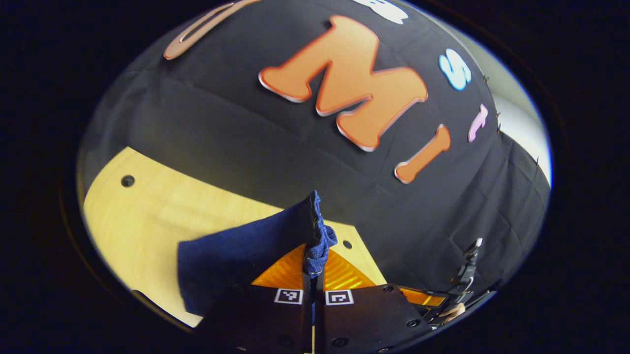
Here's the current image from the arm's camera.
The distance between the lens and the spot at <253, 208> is 49.6cm.
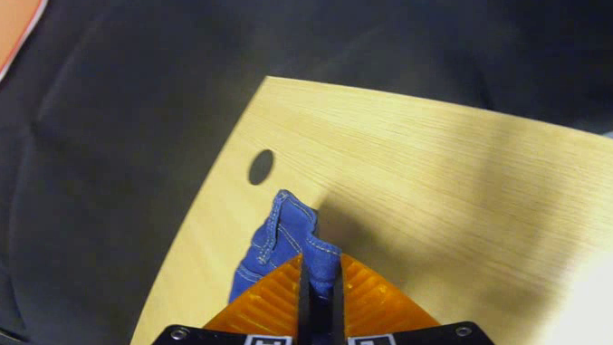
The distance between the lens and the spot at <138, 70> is 36.2cm.
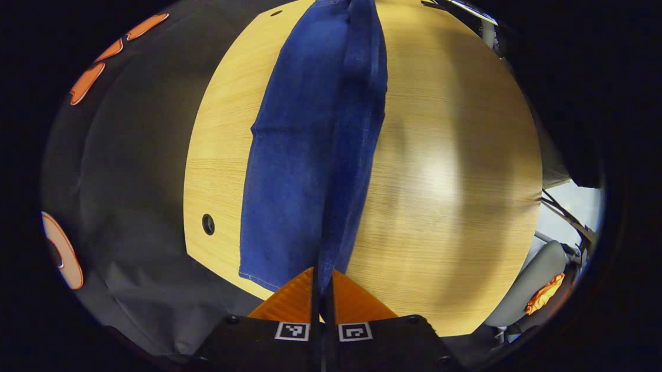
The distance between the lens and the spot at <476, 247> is 19.1cm.
